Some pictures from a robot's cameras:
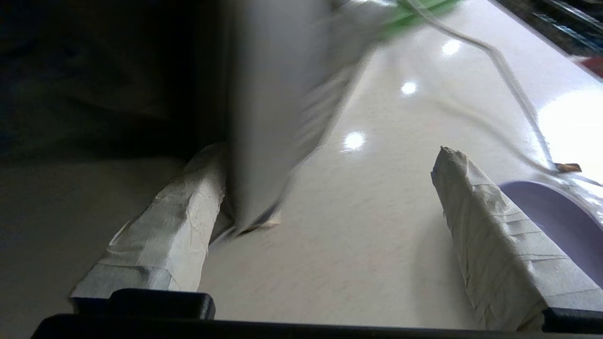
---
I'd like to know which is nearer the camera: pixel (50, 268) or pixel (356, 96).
pixel (50, 268)

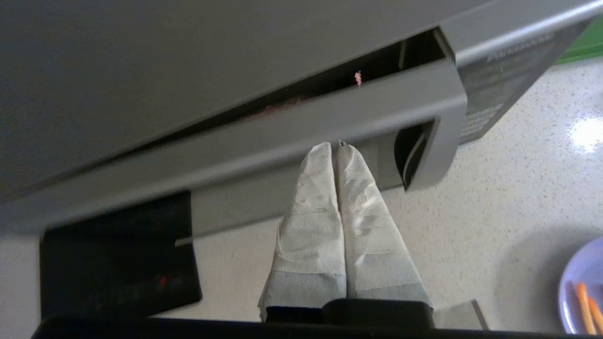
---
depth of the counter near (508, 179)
around 16.7 inches

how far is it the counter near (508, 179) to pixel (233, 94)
around 16.0 inches

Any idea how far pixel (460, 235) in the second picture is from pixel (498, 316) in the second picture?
around 4.4 inches

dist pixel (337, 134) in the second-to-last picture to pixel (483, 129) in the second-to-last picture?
around 8.2 inches

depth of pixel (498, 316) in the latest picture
around 15.5 inches

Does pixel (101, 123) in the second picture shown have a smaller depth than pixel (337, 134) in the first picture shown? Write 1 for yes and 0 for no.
1

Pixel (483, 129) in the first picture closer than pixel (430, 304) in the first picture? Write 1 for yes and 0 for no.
0

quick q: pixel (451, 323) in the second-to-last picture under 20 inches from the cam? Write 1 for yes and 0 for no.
1

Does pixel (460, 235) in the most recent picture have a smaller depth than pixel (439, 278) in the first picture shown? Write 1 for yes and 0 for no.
0

